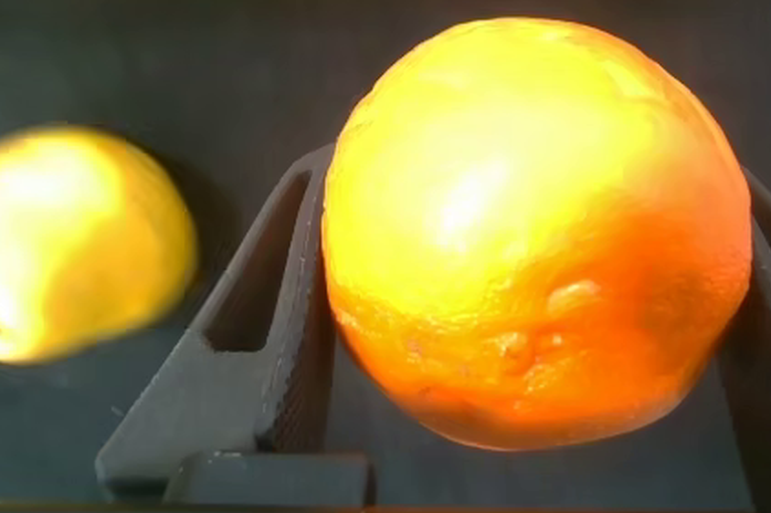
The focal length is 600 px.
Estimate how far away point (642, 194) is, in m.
0.079
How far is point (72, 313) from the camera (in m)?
0.175
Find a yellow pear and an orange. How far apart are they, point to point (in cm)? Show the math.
Yellow pear: at (64, 223), depth ~ 17.6 cm
Orange: at (539, 238), depth ~ 7.7 cm
Gap in the image plane ~ 13.1 cm
Depth gap = 17.6 - 7.7 = 9.9 cm
Straight-line distance = sqrt(gap in the image plane**2 + depth gap**2) = sqrt(13.1**2 + 9.9**2) = 16.4 cm
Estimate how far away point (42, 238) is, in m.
0.171
